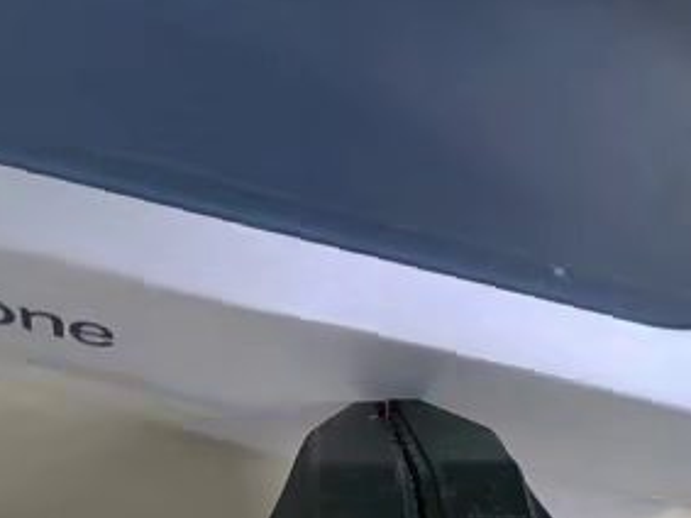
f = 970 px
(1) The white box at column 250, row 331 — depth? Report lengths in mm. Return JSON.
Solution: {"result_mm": 90}
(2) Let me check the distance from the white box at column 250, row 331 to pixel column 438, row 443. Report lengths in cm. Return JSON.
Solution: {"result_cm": 2.0}
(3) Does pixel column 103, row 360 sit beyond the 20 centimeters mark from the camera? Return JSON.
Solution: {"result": false}
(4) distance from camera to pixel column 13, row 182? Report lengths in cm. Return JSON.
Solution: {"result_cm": 8.8}
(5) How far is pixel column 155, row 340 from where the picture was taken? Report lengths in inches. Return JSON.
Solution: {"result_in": 3.7}
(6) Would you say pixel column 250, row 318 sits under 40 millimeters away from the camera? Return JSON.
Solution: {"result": false}
